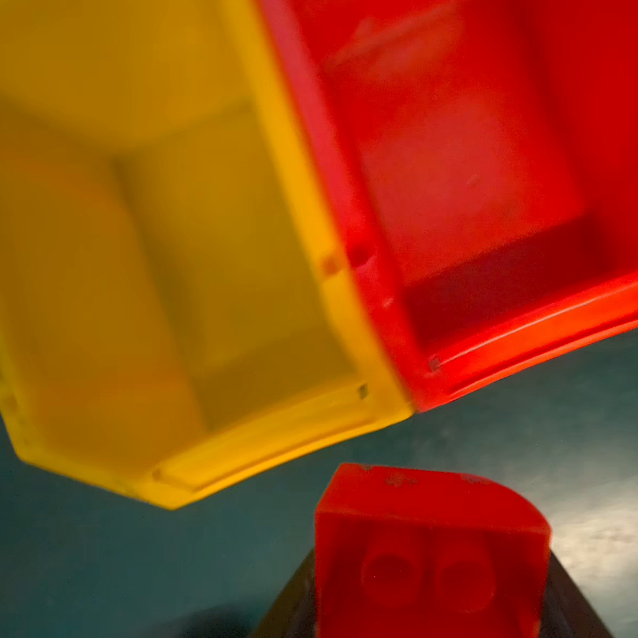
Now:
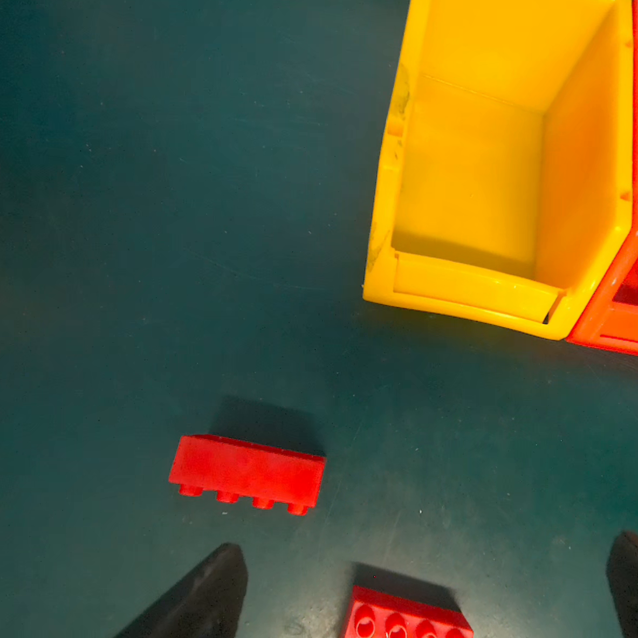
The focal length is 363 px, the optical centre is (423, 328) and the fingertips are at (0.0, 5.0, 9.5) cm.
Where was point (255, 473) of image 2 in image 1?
out of view
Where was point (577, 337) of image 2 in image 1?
[426, 406]
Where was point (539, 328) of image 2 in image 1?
[373, 425]
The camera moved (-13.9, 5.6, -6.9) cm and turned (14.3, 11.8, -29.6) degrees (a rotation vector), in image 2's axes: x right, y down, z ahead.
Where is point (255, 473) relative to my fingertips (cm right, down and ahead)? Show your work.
Same point in image 1: out of view, so can't triangulate
Depth ~ 16.8 cm
Right of the camera ~ -7.8 cm
Down from the camera ~ 6.3 cm
From the fingertips = (right, down, depth) - fingertips = (-7.8, 6.3, 16.8) - (0.0, 5.0, 9.5) = (-7.8, 1.3, 7.3) cm
Between the fingers? no
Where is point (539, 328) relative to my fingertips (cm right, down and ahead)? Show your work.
Same point in image 1: (373, 425)
Lens distortion: small
Without the rotation = (373, 425) rotated by (-14.3, -11.8, 29.6) degrees = (212, 471)
Disparity in x = 212 - 539 = -327 px
Pixels from centre = 212 - 423 = -211 px
Depth = (focal length * move right - pixels from centre * move ahead) / disparity = (363 * (-13.9) - (-211) * (-6.9)) / (-327) = (-5045.7 - 1455.9) / (-327) = -6501.6 / (-327) = 19.9 cm
Right of the camera = (x - centre x) * depth / focal length = (539 - 423) * 19.9 / 363 = 6.4 cm
Down from the camera = (y - centre y) * depth / focal length = (328 - 328) * 19.9 / 363 = 0.0 cm
From the fingertips = (right, down, depth) - fingertips = (6.4, 0.0, 19.9) - (0.0, 5.0, 9.5) = (6.4, -5.0, 10.4) cm
Between the fingers? no
